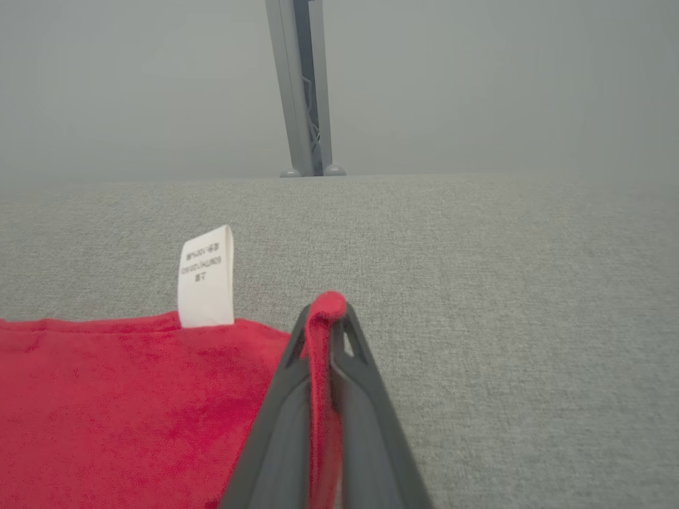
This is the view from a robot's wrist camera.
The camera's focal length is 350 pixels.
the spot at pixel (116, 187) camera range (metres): 0.324
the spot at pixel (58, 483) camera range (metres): 0.108
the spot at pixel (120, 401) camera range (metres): 0.130
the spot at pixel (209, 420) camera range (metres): 0.124
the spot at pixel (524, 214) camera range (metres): 0.243
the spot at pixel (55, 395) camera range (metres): 0.131
